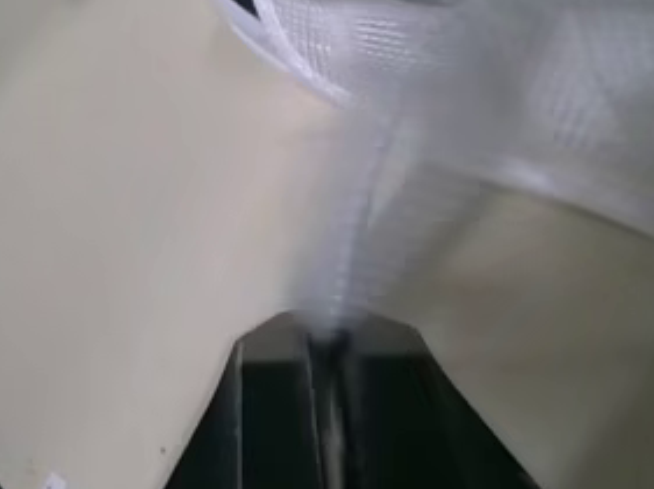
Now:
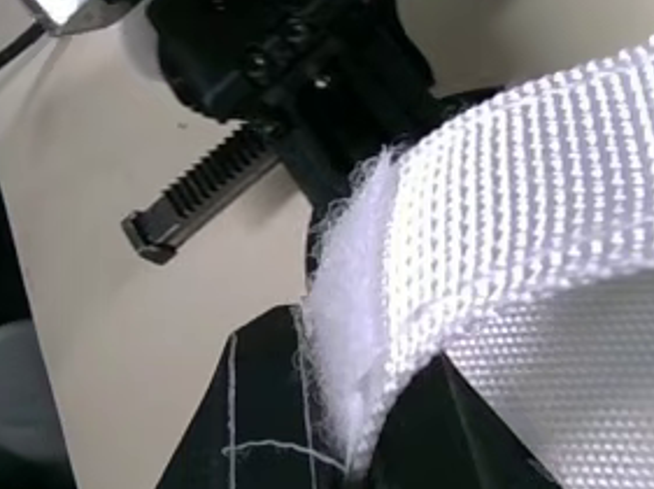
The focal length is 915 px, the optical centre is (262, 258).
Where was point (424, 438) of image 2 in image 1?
on the gripper
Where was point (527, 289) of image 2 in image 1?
moved
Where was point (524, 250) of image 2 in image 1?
moved
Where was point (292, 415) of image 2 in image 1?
on the gripper
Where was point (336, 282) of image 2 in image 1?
moved
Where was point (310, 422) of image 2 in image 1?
on the gripper
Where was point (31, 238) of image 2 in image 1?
out of view
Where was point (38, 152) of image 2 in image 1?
out of view
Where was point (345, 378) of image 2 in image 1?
moved
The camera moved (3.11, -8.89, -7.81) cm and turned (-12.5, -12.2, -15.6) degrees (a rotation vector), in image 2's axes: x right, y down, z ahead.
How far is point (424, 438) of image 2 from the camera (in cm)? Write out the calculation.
Same point in image 1: it moves with the camera, so can't triangulate
Estimated depth ≈ 6.8 cm
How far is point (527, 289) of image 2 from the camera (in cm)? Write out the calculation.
Same point in image 1: it moved, so can't triangulate
Estimated depth ≈ 6.8 cm
